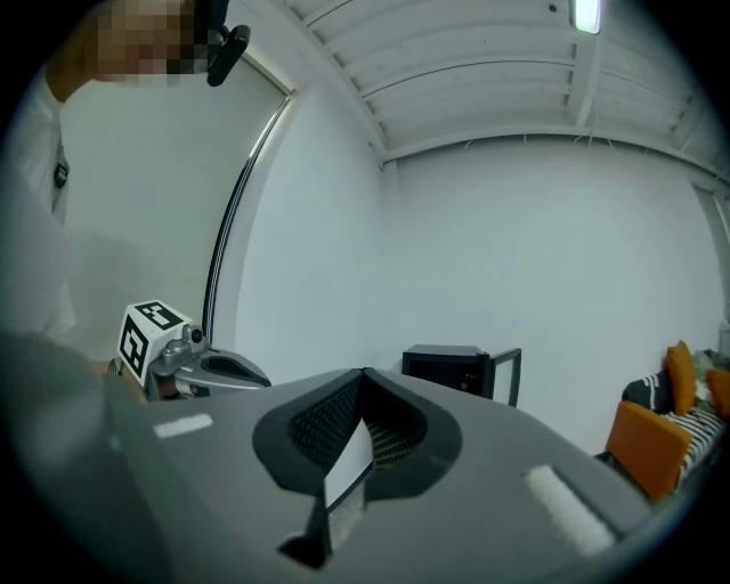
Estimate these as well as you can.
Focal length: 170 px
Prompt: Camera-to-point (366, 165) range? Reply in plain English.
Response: The distance between the camera and point (366, 165) comes out to 127.9 cm.

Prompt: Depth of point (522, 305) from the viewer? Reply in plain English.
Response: In camera coordinates, point (522, 305) has a depth of 92.1 cm.

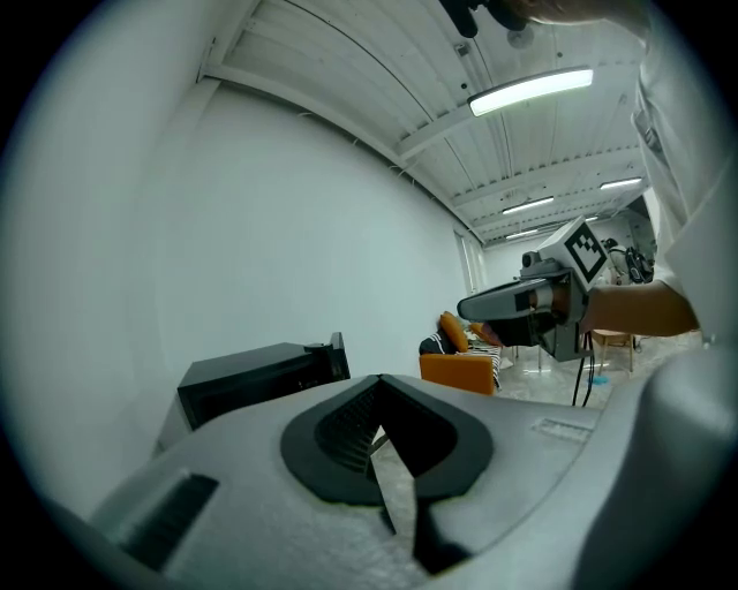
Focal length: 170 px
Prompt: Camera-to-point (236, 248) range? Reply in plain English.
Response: The distance between the camera and point (236, 248) comes out to 71.5 cm.

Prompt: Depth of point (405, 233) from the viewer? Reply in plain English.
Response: In camera coordinates, point (405, 233) has a depth of 189.1 cm.

